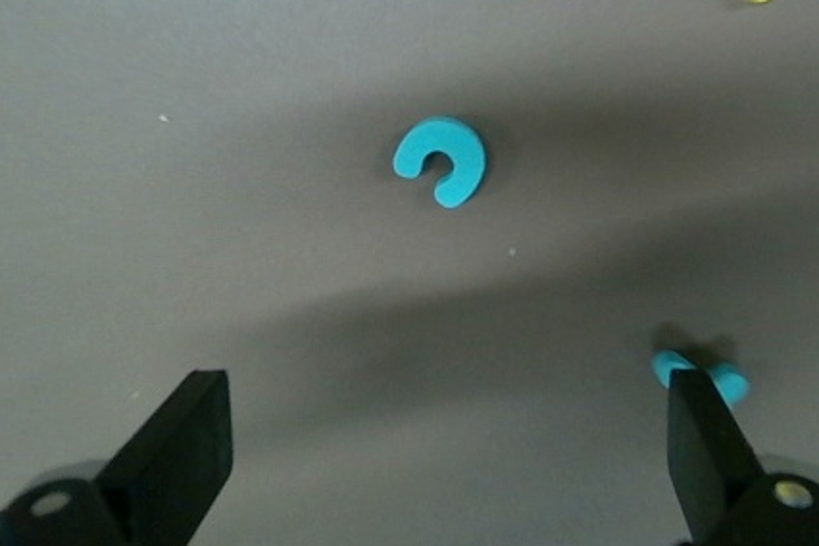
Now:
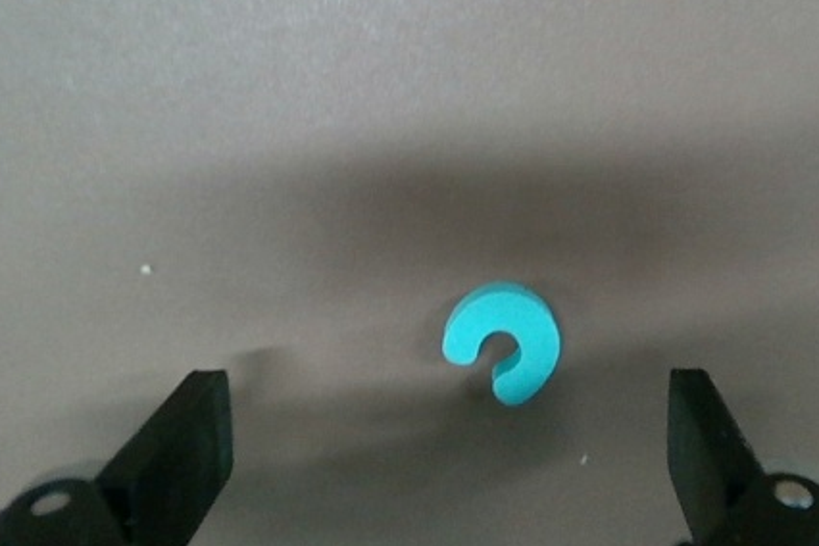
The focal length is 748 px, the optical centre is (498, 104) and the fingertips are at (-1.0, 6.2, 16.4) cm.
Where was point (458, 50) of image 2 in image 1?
out of view
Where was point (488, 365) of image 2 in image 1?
[431, 180]
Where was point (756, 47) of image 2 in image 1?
out of view
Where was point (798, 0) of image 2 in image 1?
out of view
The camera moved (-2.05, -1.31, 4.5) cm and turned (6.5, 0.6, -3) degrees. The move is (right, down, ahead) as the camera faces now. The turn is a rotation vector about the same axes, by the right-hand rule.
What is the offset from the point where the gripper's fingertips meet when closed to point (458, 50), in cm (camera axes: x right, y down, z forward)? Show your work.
Match in image 1: out of view, so can't triangulate
Estimated depth ~ 16.4 cm
Right of the camera = (x - centre x) * depth / focal length = (458 - 498) * 16.4 / 748 = -0.9 cm
Down from the camera = (y - centre y) * depth / focal length = (50 - 104) * 16.4 / 748 = -1.2 cm
Offset = (right, down, depth) - fingertips = (-0.9, -1.2, 16.4) - (-1.0, 6.2, 16.4) = (0.1, -7.4, 0.0) cm
Is that point where the fingertips would close? no
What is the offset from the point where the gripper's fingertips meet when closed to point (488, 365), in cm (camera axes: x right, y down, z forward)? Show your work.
Match in image 1: (431, 180)
Lens distortion: small
Without the rotation = (431, 180) rotated by (-6.5, -0.6, 3) degrees = (416, 263)
Shift in y = 263 - 365 = -102 px
Pixels from centre = 263 - 104 = 159 px
Depth = (focal length * move down - pixels from centre * move ahead) / shift = (748 * (-1.31) - 159 * 4.5) / (-102) = (-979.88 - 715.5) / (-102) = -1695.38 / (-102) = 16.6 cm
Right of the camera = (x - centre x) * depth / focal length = (488 - 498) * 16.6 / 748 = -0.2 cm
Down from the camera = (y - centre y) * depth / focal length = (365 - 104) * 16.6 / 748 = 5.8 cm
Offset = (right, down, depth) - fingertips = (-0.2, 5.8, 16.6) - (-1.0, 6.2, 16.4) = (0.8, -0.4, 0.2) cm
Is that point where the fingertips would close? yes
